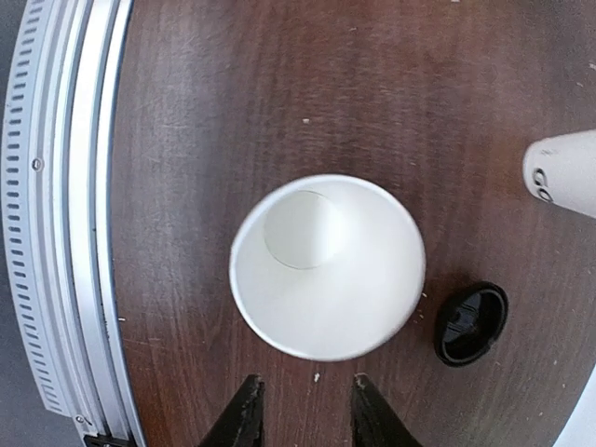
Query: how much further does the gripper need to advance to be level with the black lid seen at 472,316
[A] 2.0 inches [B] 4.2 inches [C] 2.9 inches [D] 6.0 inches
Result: [D] 6.0 inches
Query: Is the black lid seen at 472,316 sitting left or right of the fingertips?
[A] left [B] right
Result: [B] right
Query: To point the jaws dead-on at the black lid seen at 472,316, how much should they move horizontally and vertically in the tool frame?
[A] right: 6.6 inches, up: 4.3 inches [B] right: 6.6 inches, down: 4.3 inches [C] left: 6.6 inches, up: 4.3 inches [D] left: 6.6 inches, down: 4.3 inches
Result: [B] right: 6.6 inches, down: 4.3 inches
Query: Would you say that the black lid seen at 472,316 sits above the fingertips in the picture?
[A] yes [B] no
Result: [A] yes
